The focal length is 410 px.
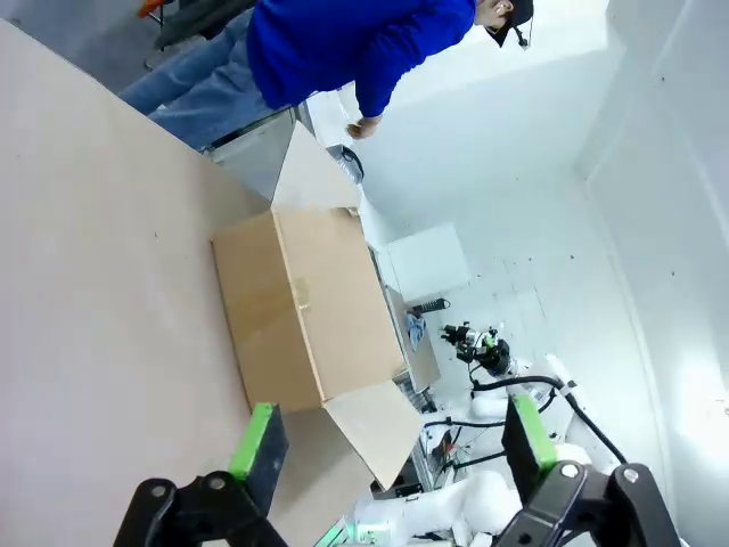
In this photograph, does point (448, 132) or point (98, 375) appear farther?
point (448, 132)

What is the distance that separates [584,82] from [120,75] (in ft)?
8.72

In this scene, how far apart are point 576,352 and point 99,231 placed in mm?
3570

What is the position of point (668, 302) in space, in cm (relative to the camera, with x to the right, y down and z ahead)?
(237.3, 17.8, 263.1)

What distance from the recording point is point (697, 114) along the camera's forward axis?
1.73 m

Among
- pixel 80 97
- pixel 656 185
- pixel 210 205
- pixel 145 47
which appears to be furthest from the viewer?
pixel 656 185

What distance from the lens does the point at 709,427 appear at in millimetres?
2214

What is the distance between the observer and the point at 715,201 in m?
1.83

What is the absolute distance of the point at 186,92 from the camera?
1.09 metres

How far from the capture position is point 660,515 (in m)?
0.07

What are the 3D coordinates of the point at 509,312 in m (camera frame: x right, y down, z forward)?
(1.227, 0.279, 3.355)

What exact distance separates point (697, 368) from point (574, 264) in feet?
4.66

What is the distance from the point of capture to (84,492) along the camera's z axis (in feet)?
0.76

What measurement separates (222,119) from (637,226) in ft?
10.33

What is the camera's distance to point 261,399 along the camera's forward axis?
1.600 ft

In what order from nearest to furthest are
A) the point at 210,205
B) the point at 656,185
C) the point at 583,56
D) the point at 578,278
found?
1. the point at 210,205
2. the point at 583,56
3. the point at 656,185
4. the point at 578,278

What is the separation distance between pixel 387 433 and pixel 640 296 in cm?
339.2

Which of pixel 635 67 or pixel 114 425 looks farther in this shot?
pixel 635 67

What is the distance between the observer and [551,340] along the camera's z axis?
324.3 cm

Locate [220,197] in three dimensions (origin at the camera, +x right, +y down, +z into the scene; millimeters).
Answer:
(-216, -123, 590)

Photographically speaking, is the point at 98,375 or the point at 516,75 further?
the point at 516,75

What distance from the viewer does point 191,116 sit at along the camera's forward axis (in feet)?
3.58

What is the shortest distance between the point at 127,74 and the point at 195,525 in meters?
1.89
